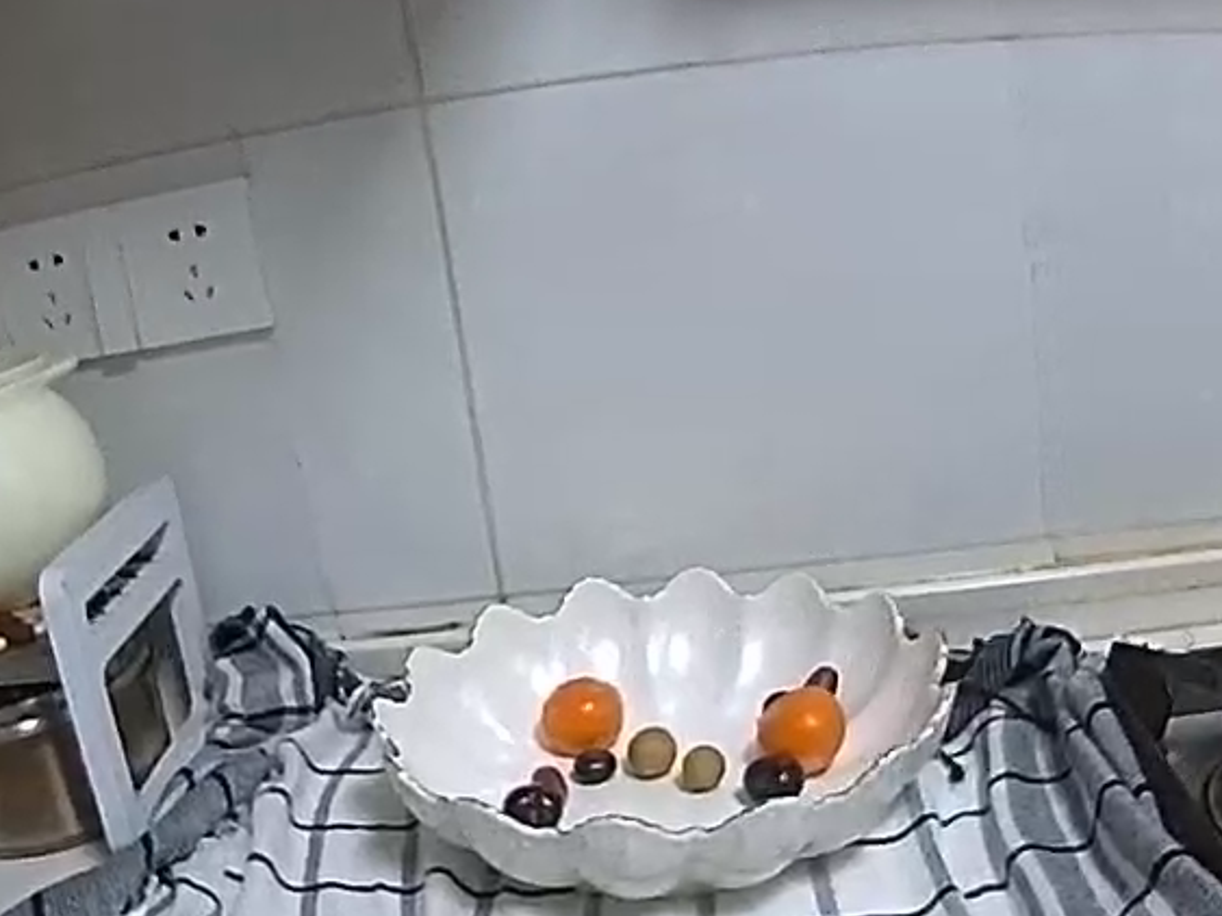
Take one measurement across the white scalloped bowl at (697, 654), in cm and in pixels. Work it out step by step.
Physical size ≈ 27.5 cm
Opposite edges: (388, 765), (947, 703)
Apparent size = √((947 − 388)² + (765 − 703)²) = 562 px
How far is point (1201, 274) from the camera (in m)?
0.69
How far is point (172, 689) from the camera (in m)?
0.80
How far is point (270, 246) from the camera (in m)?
0.76
